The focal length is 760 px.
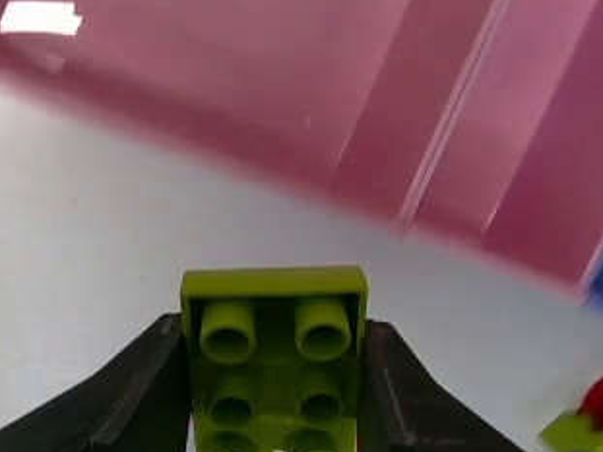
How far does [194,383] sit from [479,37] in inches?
5.85

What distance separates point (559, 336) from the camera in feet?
1.164

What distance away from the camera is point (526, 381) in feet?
1.169

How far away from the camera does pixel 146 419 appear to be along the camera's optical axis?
104mm

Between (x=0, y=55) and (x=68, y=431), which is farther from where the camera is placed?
(x=0, y=55)

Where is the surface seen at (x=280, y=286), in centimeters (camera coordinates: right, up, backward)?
(-0.4, -1.0, -12.9)

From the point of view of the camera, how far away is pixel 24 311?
29.2 cm

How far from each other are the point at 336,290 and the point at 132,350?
3.5cm

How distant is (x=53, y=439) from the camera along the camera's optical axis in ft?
0.279

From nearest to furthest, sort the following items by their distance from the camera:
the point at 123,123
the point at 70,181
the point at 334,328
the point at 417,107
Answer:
the point at 334,328 < the point at 123,123 < the point at 417,107 < the point at 70,181

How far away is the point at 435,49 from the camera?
26.0 centimetres

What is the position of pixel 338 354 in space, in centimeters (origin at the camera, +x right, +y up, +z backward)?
(0.6, -2.2, -13.0)

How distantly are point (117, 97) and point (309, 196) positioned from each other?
0.087 metres

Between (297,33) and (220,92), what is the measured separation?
37mm

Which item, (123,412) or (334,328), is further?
(334,328)

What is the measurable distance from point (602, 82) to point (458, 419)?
23.5 cm

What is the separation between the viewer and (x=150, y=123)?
0.280 metres

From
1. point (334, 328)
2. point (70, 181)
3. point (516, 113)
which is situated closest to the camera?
point (334, 328)

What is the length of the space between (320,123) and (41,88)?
11.7cm

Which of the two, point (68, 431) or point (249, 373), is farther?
point (249, 373)

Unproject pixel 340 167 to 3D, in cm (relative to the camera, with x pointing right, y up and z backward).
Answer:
(1.5, 2.3, -30.2)

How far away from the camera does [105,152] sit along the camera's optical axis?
0.937 ft

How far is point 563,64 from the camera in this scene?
0.317m
